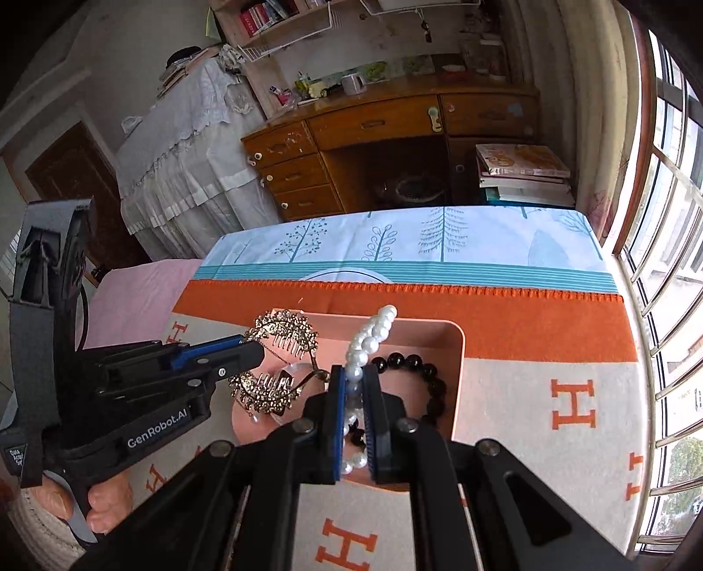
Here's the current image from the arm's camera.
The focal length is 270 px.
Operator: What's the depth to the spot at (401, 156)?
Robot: It's about 114.2cm away.
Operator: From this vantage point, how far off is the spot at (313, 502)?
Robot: It's about 17.9cm away.
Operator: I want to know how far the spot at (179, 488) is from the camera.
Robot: Close to 4.4cm.
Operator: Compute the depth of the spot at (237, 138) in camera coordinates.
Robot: The spot at (237, 138) sits about 102.9cm away.
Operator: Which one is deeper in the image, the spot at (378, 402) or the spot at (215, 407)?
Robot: The spot at (215, 407) sits farther back.
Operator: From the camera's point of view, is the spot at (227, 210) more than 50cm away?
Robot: yes
